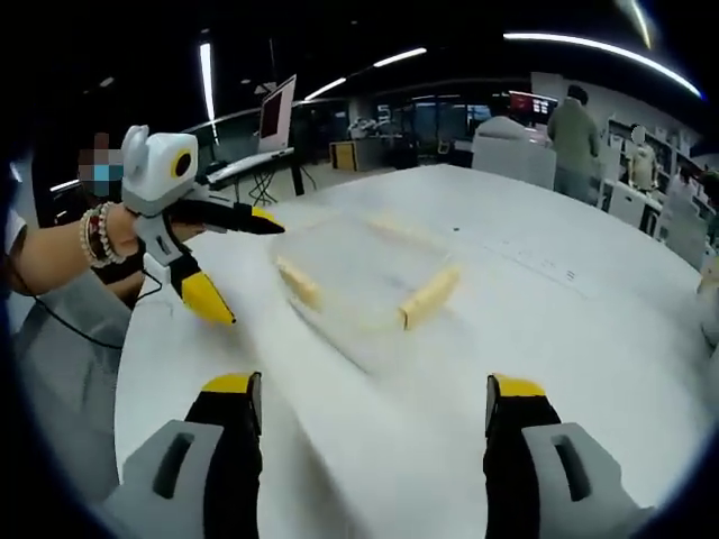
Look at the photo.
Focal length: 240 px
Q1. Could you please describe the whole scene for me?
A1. A gripper with yellow-tipped black fingers faces a large white table holding a clear plastic container with tan pieces at its sides. On the left, someone wearing beaded bracelets has a second gripper with yellow tips close to the container. Behind the table is a dim indoor workspace with ceiling strip lights, screens, shelves and other people.

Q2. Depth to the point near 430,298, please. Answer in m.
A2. approx. 0.159 m

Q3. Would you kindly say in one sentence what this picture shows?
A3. It shows a wide-angle view of yellow-tipped grippers around a clear container on a white table in an indoor workspace.

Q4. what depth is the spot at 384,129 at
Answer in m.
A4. approx. 4.922 m

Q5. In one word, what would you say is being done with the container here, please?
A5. Handling

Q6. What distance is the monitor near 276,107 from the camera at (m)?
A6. approx. 0.625 m

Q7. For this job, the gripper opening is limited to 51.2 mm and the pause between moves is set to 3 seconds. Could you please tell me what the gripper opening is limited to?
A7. The gripper opening is limited to 51.2 mm.

